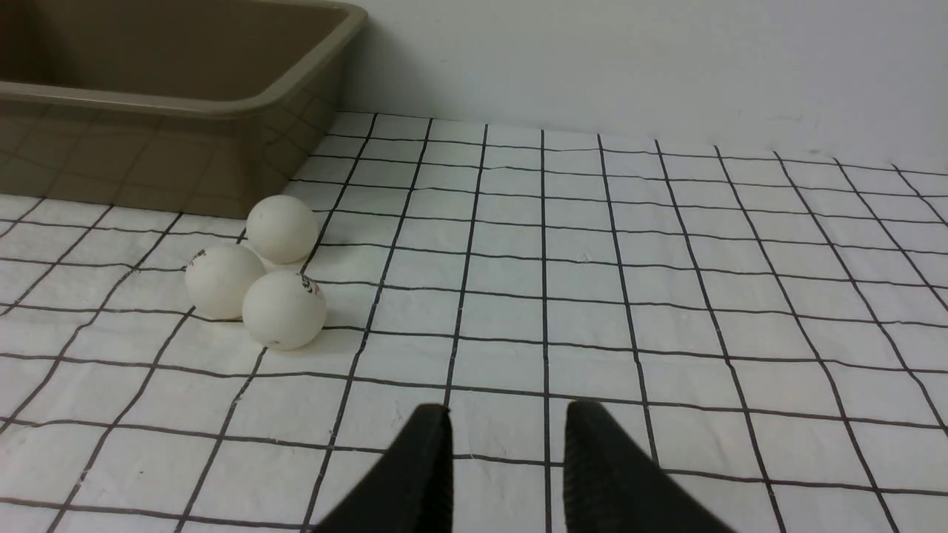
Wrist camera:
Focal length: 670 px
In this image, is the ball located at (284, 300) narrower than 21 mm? no
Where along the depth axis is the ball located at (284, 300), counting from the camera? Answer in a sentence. From the lens, the ball located at (284, 300) is about 0.325 m away.
